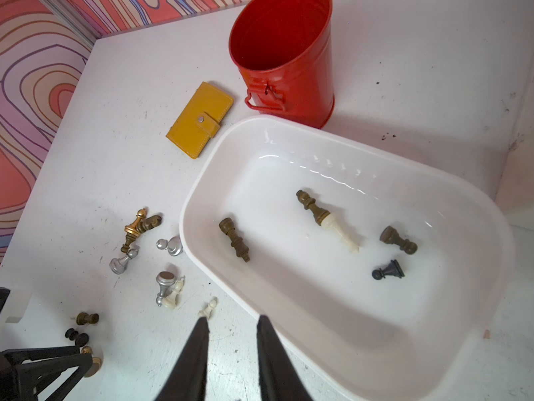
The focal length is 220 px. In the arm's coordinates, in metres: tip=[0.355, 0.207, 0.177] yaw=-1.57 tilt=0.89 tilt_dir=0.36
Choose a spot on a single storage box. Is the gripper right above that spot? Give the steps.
Single storage box: pixel (323, 312)
Spot straight below the gripper: (297, 303)
Error right in the image: about 0.026 m
Error up in the image: about -0.007 m
Image right, in the arm's axes = (cos(yaw), sin(yaw)) = (cos(-1.57), sin(-1.57)) = (0.001, -1.000)
Image up, in the arm's axes = (-sin(yaw), cos(yaw)) = (1.000, 0.001)
Move = error right * image right + error up * image up = 0.026 * (0.001, -1.000) + (-0.007) * (1.000, 0.001) = (-0.007, -0.026) m
New position = tip + move = (0.355, 0.207) + (-0.007, -0.026) = (0.348, 0.181) m
Distance to move = sqrt((-0.007)^2 + (-0.026)^2) = 0.027 m
Lined up (within 0.02 m)? 0.027 >= 0.02, so no
